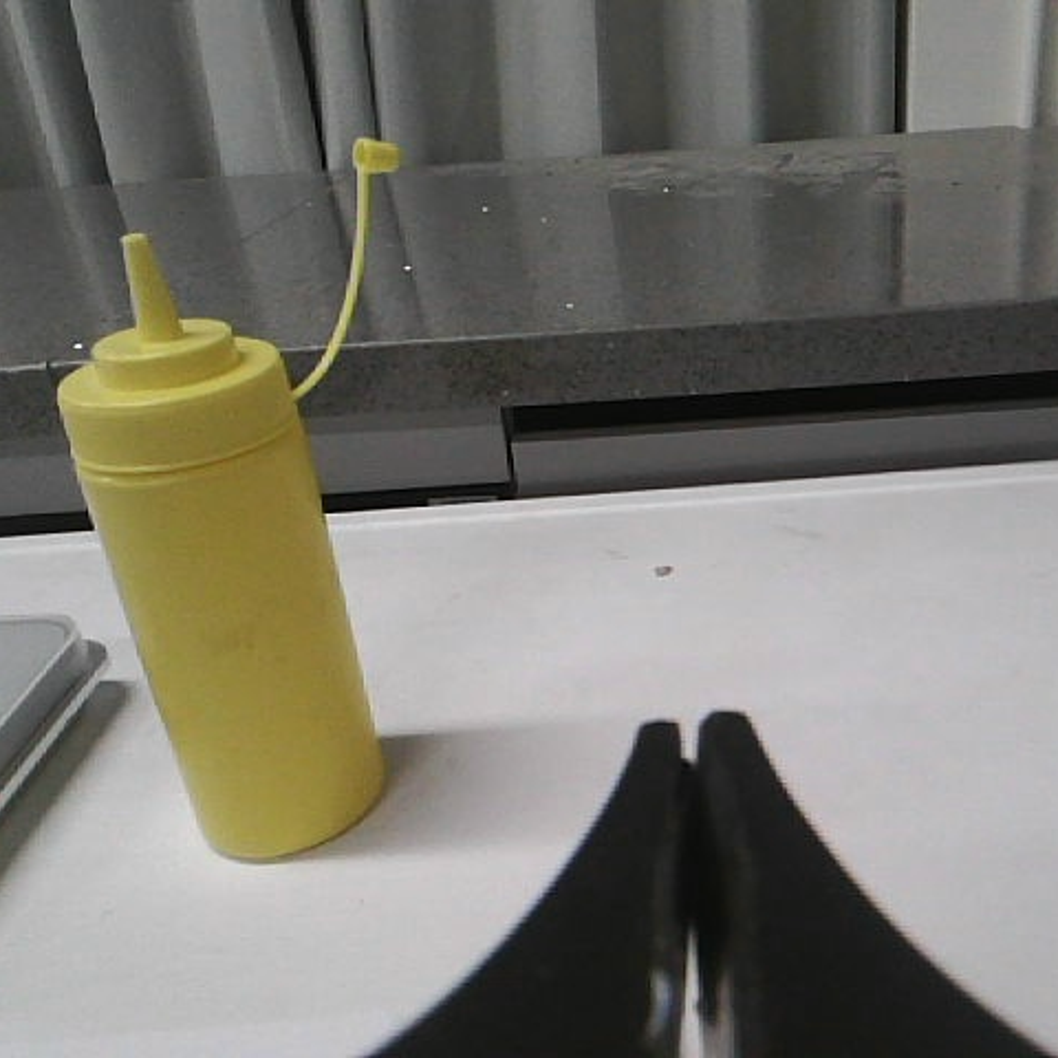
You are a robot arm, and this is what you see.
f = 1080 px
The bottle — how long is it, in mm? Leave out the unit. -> 201
